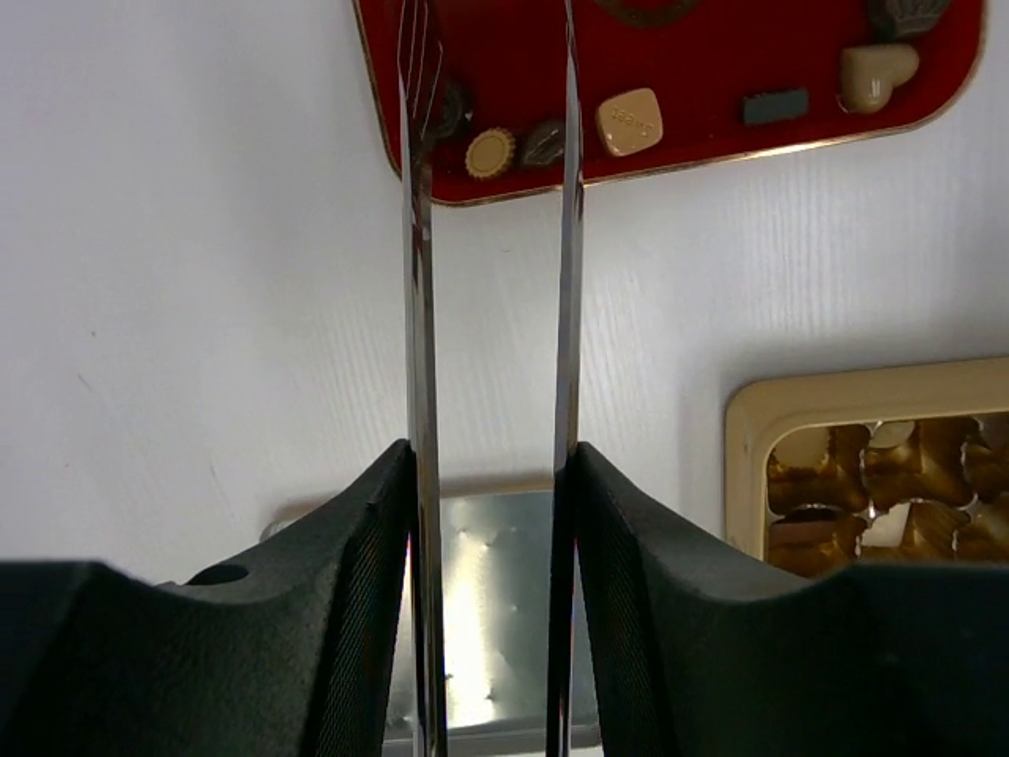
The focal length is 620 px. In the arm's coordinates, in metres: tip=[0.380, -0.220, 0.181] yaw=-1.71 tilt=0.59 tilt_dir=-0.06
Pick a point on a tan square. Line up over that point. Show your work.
Tan square: pixel (628, 119)
Going straight down, the gripper lands at: (514, 325)
Offset right in the picture ~ 0.048 m
Offset up in the picture ~ 0.093 m
Picture right, in the arm's axes = (cos(yaw), sin(yaw)) = (cos(-1.71), sin(-1.71)) = (-0.139, -0.990)
Picture up, in the arm's axes = (-sin(yaw), cos(yaw)) = (0.990, -0.139)
Move = offset right * picture right + offset up * picture up = 0.048 * (-0.139, -0.990) + 0.093 * (0.990, -0.139) = (0.085, -0.060) m
Target = tip + move = (0.380, -0.220) + (0.085, -0.060) = (0.465, -0.280) m
Length of the move = sqrt(0.085**2 + (-0.060)**2) = 0.104 m
Lined up before moving (within 0.02 m)? 0.104 >= 0.02, so no
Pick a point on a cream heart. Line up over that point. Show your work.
Cream heart: pixel (874, 70)
Going straight down, the gripper lands at: (514, 325)
Offset right in the picture ~ 0.145 m
Offset up in the picture ~ 0.110 m
Picture right, in the arm's axes = (cos(yaw), sin(yaw)) = (cos(-1.71), sin(-1.71)) = (-0.139, -0.990)
Picture up, in the arm's axes = (-sin(yaw), cos(yaw)) = (0.990, -0.139)
Move = offset right * picture right + offset up * picture up = 0.145 * (-0.139, -0.990) + 0.110 * (0.990, -0.139) = (0.089, -0.159) m
Target = tip + move = (0.380, -0.220) + (0.089, -0.159) = (0.469, -0.379) m
Length of the move = sqrt(0.089**2 + (-0.159)**2) = 0.182 m
Lined up before moving (within 0.02 m)? 0.182 >= 0.02, so no
